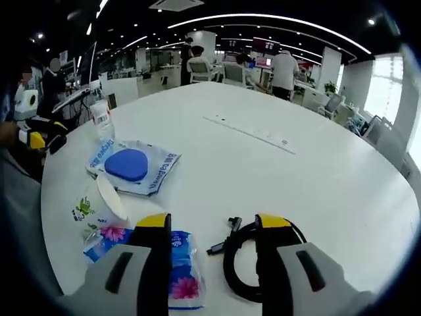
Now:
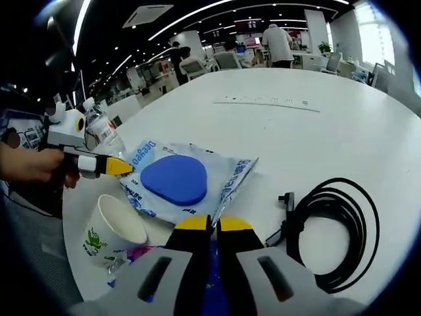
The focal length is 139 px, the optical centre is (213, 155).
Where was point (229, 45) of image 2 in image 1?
[241, 58]
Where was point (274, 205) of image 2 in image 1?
[223, 222]
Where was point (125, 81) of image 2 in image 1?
[131, 59]
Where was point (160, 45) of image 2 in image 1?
[176, 35]
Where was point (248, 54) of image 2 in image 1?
[255, 71]
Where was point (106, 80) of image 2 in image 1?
[115, 53]
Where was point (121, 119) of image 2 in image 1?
[116, 100]
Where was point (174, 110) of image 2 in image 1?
[167, 113]
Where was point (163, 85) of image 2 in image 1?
[165, 76]
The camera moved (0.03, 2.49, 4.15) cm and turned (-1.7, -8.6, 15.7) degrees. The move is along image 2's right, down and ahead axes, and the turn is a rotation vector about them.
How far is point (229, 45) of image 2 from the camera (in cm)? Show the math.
Match in image 1: (241, 58)
Lens distortion: too large to triangulate
Depth ≈ 162.1 cm
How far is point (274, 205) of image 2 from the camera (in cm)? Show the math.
Match in image 1: (223, 222)
Lens distortion: too large to triangulate
Depth ≈ 13.0 cm
